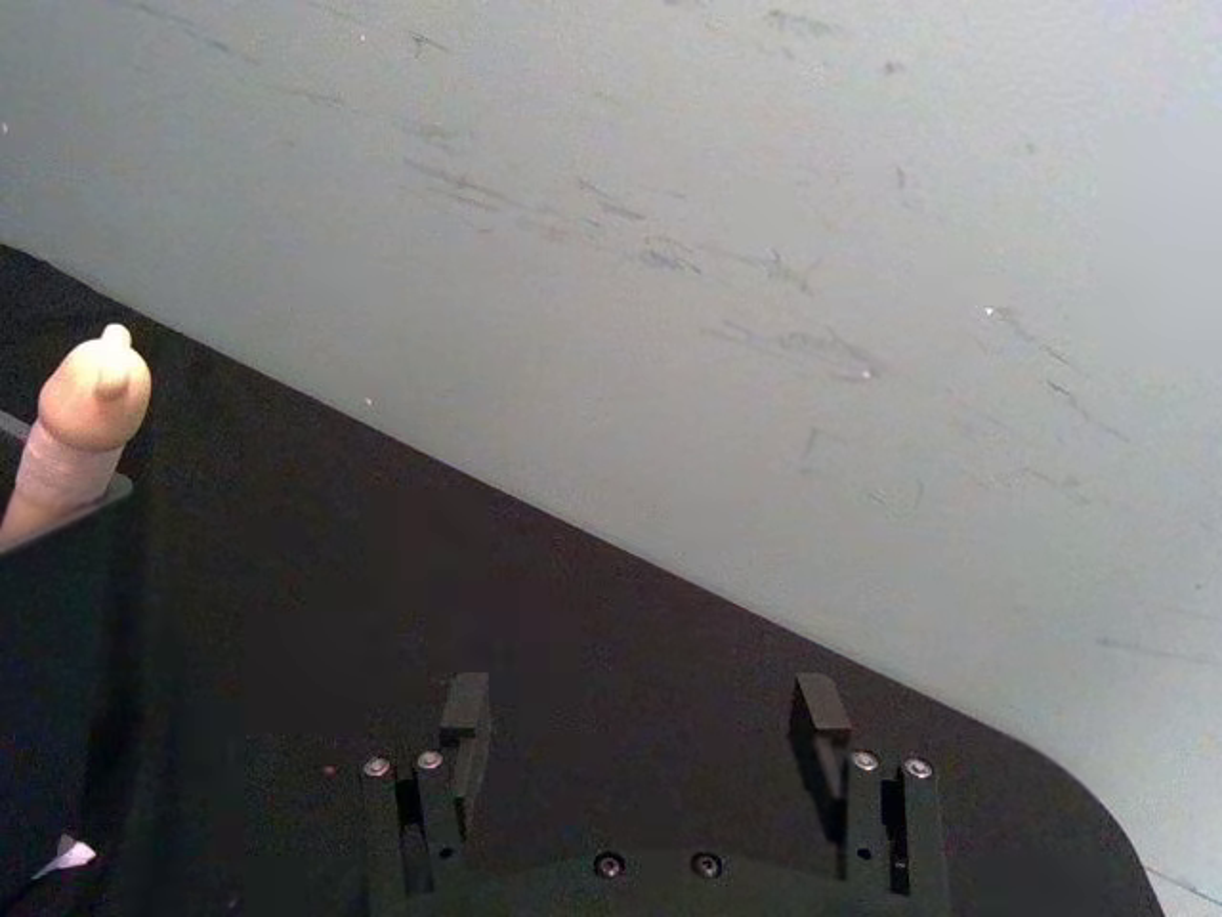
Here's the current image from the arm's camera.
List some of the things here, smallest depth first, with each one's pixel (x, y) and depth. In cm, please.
- beige rubber object: [96, 400]; 13.9 cm
- small white scrap: [73, 853]; 21.7 cm

